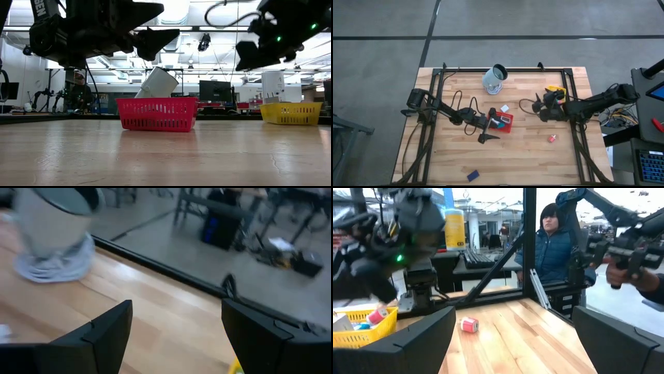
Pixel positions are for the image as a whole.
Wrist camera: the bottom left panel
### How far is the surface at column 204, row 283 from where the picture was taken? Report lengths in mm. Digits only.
377

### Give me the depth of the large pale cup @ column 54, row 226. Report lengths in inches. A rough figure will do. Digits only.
10

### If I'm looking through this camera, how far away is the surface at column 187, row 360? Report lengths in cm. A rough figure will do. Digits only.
25

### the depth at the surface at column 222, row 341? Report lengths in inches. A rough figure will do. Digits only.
11

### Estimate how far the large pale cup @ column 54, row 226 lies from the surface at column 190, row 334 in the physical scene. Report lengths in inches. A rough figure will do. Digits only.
11

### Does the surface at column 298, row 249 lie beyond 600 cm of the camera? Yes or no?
no

